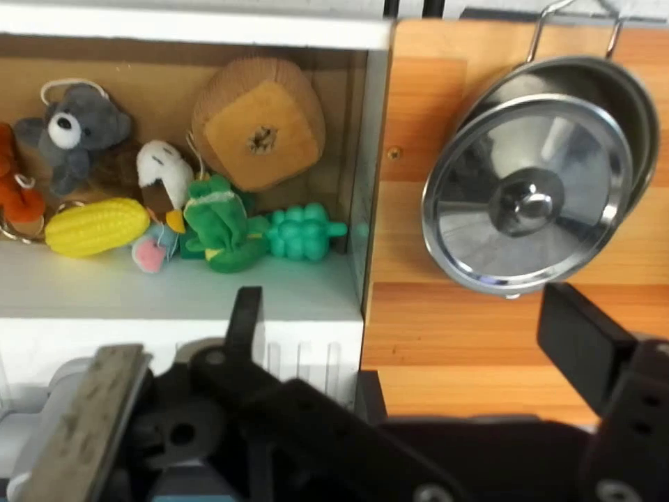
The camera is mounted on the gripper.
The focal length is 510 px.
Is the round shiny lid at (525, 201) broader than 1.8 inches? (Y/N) Y
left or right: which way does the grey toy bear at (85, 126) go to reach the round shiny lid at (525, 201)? right
